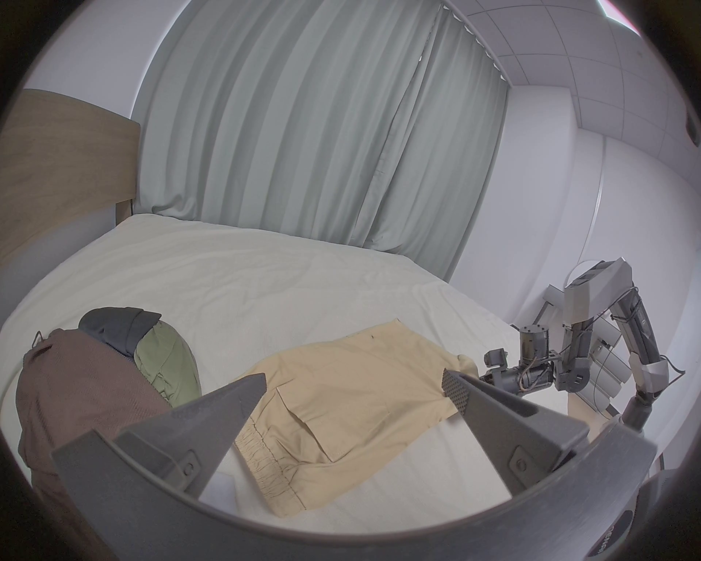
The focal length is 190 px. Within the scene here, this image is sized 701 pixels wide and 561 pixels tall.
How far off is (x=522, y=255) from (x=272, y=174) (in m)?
2.281

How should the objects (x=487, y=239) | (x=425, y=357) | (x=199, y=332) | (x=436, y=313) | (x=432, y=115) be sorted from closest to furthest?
1. (x=199, y=332)
2. (x=425, y=357)
3. (x=436, y=313)
4. (x=432, y=115)
5. (x=487, y=239)

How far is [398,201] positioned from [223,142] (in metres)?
1.201

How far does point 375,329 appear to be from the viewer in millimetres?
461

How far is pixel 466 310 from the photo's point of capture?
0.847 metres

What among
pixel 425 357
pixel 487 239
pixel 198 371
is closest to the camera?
pixel 198 371

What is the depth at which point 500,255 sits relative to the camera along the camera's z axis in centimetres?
164.8

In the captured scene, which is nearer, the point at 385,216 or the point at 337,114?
the point at 337,114

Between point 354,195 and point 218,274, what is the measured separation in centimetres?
104.5

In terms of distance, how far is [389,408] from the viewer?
253 mm

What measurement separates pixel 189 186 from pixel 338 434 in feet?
3.968

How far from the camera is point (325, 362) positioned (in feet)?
1.020

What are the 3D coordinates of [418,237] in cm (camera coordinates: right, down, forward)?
(60.8, -39.0, 161.5)

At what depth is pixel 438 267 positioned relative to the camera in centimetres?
192.9

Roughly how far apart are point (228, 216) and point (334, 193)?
668 mm

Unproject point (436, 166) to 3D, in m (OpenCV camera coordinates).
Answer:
(0.699, -0.933, 1.316)

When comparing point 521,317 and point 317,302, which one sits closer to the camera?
point 317,302

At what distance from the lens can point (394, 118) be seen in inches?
39.88

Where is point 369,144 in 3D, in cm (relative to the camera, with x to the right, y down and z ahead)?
(12.4, -89.9, 107.5)

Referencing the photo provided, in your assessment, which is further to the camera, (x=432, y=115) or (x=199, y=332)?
(x=432, y=115)

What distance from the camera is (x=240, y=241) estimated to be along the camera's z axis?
74.9 centimetres

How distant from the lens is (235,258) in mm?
589

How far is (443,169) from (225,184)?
1609 mm
